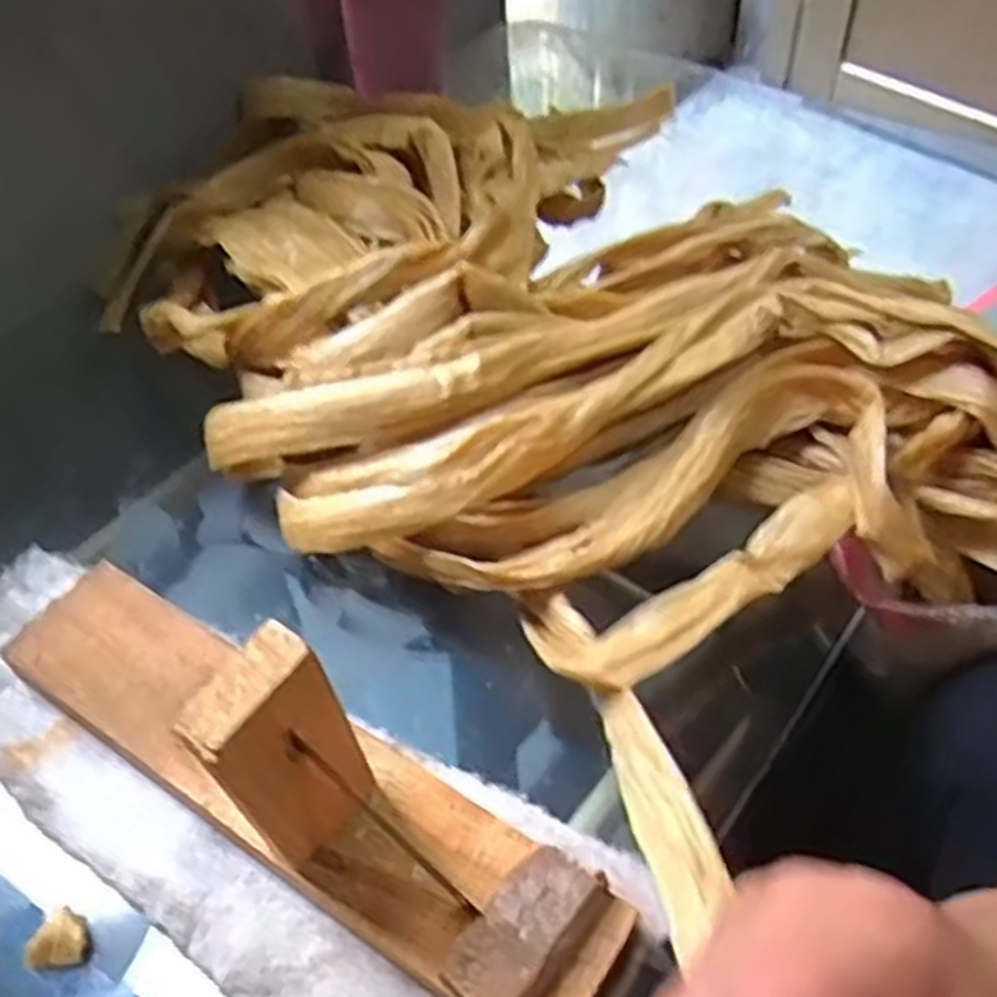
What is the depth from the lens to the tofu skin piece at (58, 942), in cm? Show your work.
Edges: (26, 944), (92, 944)
Physical size parallel to the image plane: about 2.4 cm
Apparent size = 92 - 26 = 66 px
Focal length: about 970 px
Depth = focal length * physical size / apparent size = 970 * 2.4 / 66 = 35.3 cm
